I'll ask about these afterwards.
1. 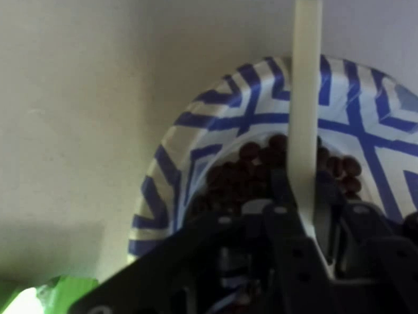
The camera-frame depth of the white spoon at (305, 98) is 151 mm.
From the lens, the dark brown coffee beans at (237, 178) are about 172 mm away.
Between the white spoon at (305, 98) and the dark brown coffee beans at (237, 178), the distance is 46 mm.
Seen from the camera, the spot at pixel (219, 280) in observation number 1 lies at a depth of 123 mm.
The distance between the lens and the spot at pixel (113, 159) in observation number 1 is 165 mm.
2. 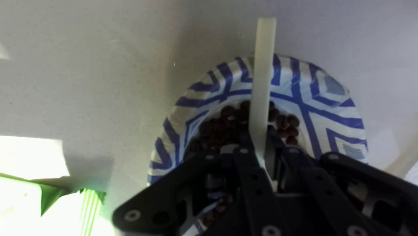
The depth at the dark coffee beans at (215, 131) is 172 mm.
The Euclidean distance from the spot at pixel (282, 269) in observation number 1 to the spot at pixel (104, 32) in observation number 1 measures 125 mm.
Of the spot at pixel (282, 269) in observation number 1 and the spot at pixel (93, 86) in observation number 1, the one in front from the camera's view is the spot at pixel (282, 269) in observation number 1.
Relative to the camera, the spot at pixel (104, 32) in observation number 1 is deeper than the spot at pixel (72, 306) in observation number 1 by 82 mm.
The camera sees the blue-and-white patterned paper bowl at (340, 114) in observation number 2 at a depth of 167 mm.
